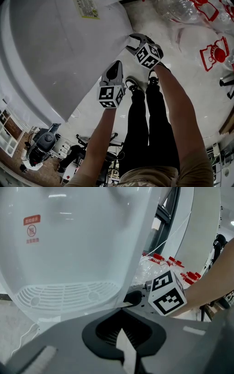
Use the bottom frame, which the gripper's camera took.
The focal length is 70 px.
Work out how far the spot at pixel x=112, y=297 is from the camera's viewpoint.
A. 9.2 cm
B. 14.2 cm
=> B. 14.2 cm
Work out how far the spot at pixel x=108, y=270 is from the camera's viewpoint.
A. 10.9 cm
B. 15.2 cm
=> B. 15.2 cm
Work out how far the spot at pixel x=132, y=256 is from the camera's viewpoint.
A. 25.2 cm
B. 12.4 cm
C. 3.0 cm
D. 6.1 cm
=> B. 12.4 cm
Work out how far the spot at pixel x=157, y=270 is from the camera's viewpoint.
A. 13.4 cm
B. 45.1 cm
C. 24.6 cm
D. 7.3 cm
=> B. 45.1 cm
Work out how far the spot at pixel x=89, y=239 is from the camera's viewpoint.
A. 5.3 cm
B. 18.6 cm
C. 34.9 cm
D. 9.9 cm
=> D. 9.9 cm
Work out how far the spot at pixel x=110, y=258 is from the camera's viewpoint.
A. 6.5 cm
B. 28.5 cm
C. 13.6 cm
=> C. 13.6 cm
